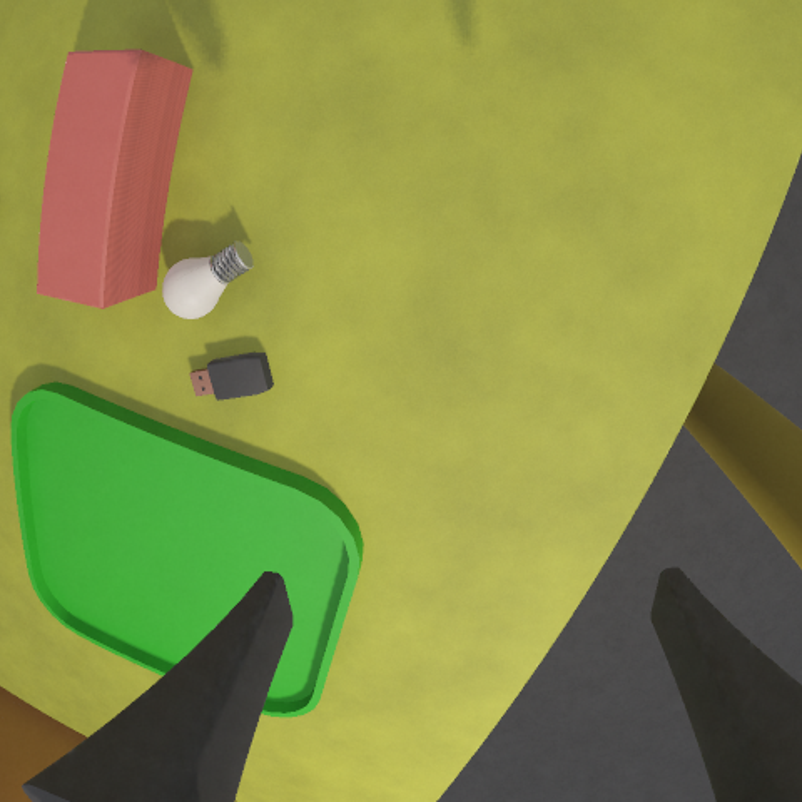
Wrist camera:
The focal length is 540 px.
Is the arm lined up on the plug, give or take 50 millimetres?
nope

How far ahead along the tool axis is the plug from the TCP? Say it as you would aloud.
one hundred thirty-three millimetres

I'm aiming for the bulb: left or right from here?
left

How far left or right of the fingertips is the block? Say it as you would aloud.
left: one hundred thirty-seven millimetres

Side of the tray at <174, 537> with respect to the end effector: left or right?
left

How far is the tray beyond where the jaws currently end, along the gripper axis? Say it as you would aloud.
one hundred forty millimetres

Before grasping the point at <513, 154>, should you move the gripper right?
yep

